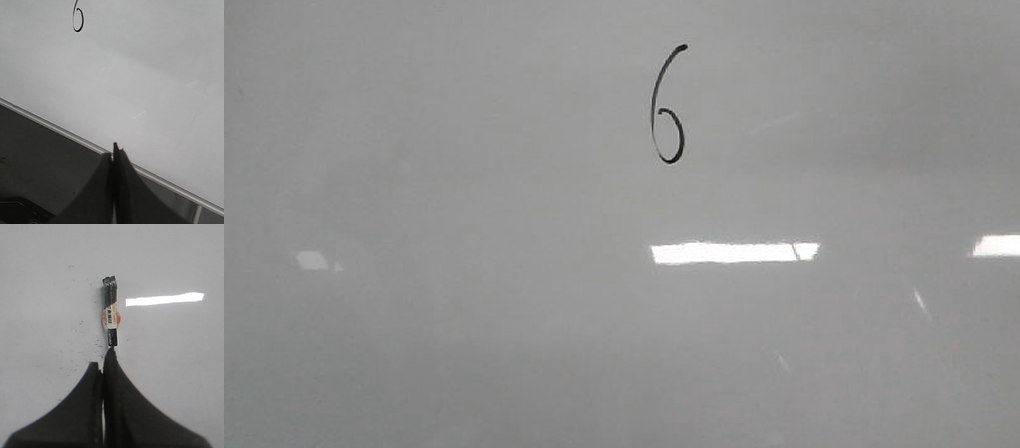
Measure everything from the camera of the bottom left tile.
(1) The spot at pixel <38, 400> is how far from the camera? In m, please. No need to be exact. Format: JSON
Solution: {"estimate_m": 0.39}
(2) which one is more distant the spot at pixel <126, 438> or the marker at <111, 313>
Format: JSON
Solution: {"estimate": "marker at <111, 313>"}
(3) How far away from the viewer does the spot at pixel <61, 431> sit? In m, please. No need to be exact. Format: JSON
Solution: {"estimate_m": 0.06}
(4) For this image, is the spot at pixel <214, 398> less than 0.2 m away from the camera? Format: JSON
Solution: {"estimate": false}
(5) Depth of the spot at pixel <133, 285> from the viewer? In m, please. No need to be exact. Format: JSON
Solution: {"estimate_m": 0.37}
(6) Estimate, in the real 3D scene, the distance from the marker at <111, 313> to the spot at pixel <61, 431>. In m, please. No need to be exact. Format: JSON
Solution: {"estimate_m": 0.30}
